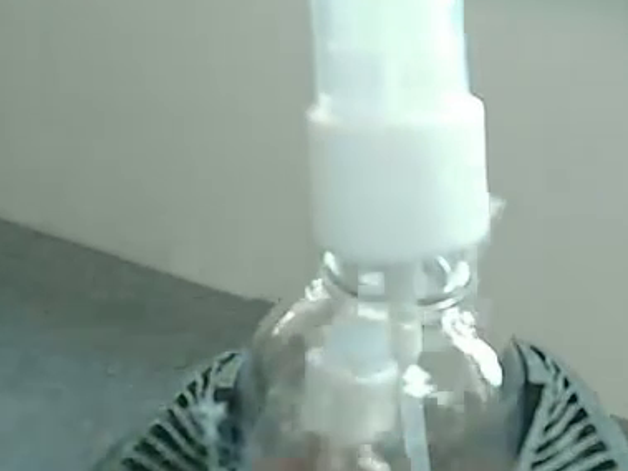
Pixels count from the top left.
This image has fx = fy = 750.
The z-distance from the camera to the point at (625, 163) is 14.1 in.
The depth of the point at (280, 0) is 16.5 in.
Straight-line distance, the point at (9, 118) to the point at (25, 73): 1.4 in.
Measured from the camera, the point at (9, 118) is 20.5 in away.
